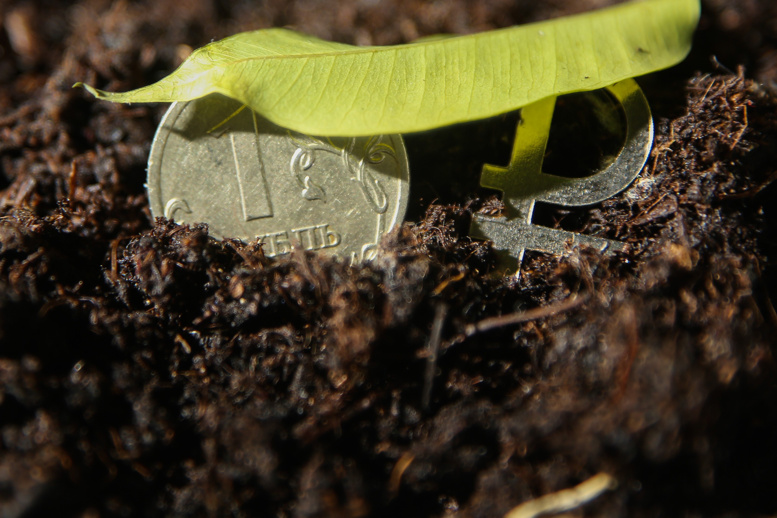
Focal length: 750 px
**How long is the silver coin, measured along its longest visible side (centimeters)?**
2.1

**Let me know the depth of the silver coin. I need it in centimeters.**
6.0

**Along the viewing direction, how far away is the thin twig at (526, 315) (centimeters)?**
5.3

